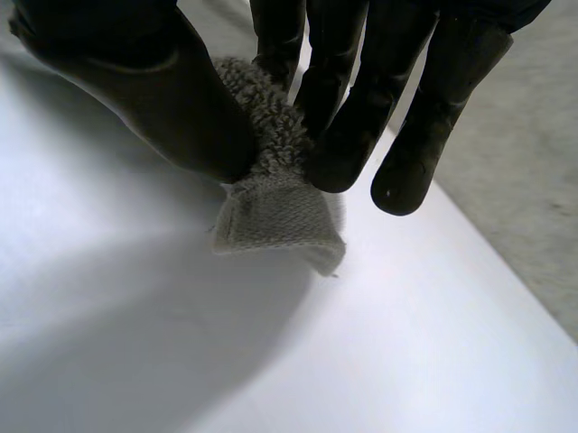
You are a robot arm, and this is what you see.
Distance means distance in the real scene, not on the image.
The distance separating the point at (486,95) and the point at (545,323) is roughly 351 mm.
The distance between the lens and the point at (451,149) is 597 mm.
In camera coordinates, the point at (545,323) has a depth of 503 mm.
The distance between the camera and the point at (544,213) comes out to 535 mm.
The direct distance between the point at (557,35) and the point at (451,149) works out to 202 mm.
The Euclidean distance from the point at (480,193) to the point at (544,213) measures 93 mm.
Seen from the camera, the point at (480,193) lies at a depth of 581 mm.
